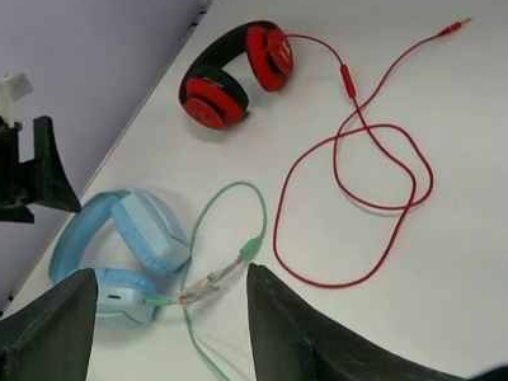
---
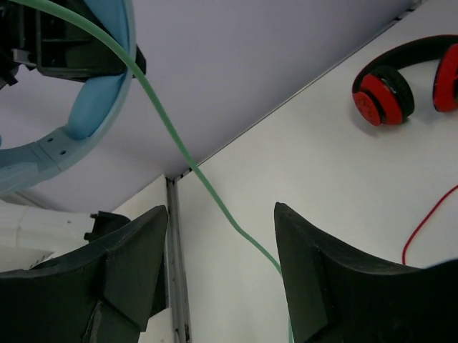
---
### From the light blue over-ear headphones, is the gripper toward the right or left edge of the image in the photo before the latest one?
right

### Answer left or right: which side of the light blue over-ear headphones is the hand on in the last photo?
right

